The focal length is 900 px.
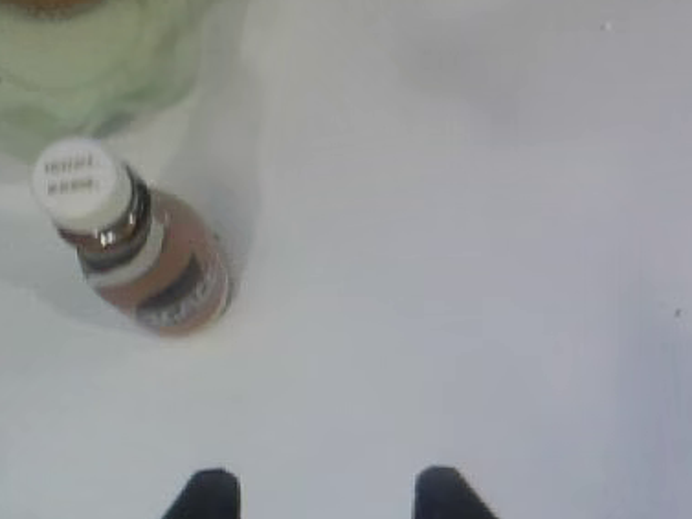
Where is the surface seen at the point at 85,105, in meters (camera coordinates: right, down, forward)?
(-0.143, -0.084, 0.493)

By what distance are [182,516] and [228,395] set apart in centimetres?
35.4

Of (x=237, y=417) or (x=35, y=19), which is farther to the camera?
(x=35, y=19)

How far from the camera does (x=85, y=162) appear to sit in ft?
1.030

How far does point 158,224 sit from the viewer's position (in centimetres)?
35.3

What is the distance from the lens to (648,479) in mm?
429

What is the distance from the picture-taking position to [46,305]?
0.468 meters

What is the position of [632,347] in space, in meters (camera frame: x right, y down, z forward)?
(0.139, 0.043, 0.447)

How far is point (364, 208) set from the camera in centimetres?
47.4

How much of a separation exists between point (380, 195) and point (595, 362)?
0.136 m

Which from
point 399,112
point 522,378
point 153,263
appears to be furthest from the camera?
point 399,112

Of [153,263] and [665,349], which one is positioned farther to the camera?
[665,349]

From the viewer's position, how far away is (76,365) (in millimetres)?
459

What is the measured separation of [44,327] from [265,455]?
135 millimetres

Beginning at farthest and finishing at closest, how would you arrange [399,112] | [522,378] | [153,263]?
[399,112]
[522,378]
[153,263]

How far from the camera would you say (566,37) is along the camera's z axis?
49.4 centimetres

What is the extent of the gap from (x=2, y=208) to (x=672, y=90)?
1.178 feet

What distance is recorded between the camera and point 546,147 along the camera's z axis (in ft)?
1.565

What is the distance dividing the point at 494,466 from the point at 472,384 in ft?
0.134

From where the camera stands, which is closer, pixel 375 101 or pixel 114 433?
pixel 114 433

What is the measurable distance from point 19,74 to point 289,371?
227mm

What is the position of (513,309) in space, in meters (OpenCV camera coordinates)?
(0.083, 0.025, 0.455)

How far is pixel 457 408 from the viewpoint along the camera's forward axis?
0.443 m
